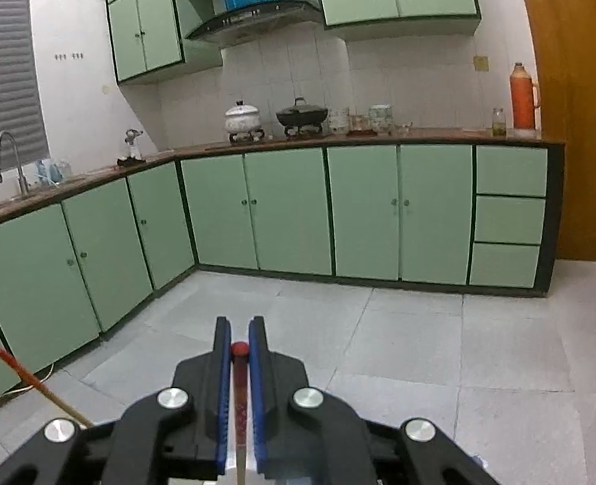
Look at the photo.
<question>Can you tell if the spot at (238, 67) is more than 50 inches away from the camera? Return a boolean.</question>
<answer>True</answer>
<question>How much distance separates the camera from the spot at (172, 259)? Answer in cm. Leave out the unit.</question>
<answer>209.4</answer>
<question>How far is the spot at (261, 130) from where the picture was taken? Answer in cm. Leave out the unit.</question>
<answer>213.7</answer>
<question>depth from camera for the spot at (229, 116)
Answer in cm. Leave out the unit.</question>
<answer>207.1</answer>
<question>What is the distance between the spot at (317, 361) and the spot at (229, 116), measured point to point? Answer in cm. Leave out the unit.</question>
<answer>148.9</answer>
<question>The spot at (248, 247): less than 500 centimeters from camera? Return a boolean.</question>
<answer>True</answer>
